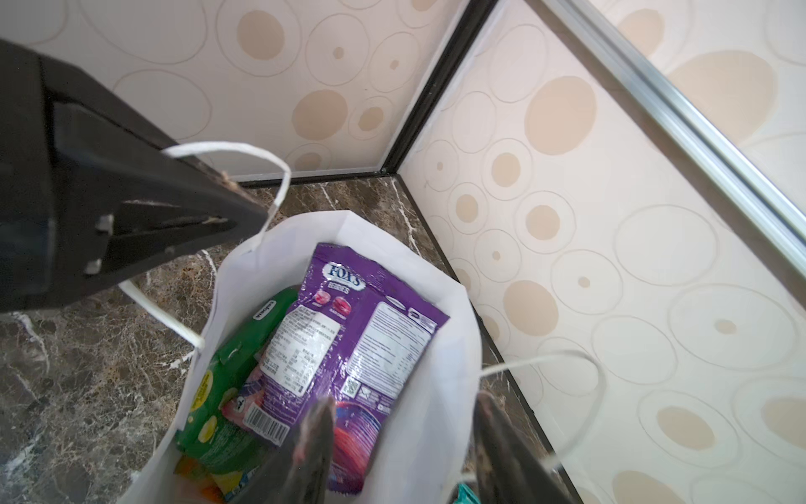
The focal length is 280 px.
Input: Would pulling the green packet near (211, 439) to the right bring it closer to the centre of the photo?
A: yes B: no
Output: A
Input: From the camera's view, which way should the gripped packet near (357, 329) not be slid if it is meant to get closer to the green packet near (211, 439) sideways: left or right?
A: left B: right
Output: B
